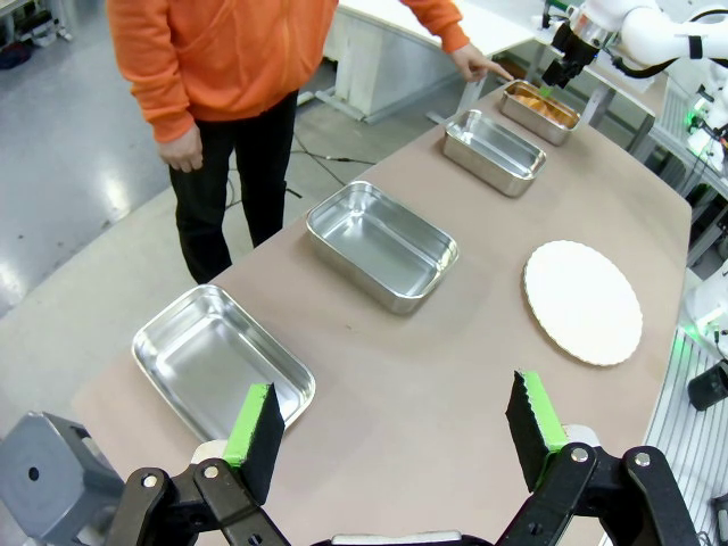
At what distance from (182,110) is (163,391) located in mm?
476

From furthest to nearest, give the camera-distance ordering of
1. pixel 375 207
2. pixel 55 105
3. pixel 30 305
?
pixel 55 105 → pixel 30 305 → pixel 375 207

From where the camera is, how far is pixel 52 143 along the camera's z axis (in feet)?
5.878

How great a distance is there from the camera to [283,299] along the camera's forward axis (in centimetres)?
50.9

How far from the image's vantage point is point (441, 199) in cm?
66.0

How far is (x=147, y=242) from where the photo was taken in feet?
5.101

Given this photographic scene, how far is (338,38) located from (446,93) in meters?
0.854

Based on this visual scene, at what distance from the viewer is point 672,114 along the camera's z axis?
4.325 feet

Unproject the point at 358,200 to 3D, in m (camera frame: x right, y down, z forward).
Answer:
(-0.007, -0.110, 0.573)

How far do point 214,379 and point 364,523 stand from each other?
22.6 cm

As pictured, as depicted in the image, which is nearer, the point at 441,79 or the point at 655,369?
the point at 655,369

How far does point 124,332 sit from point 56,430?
66.6 centimetres

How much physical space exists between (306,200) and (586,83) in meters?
2.582

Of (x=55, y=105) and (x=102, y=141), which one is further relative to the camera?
(x=55, y=105)

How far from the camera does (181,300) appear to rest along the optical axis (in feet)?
1.403

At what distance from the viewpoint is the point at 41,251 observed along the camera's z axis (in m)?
1.431

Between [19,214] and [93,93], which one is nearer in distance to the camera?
[19,214]

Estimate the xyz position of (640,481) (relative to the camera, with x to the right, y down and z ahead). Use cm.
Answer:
(6.6, 4.8, 7.4)

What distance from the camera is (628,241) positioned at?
68.5cm

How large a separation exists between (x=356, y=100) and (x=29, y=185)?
186.1 cm

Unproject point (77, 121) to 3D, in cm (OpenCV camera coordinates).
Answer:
(-170.6, -94.2, 191.7)

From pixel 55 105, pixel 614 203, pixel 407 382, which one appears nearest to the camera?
pixel 407 382

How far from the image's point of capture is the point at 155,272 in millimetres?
1491
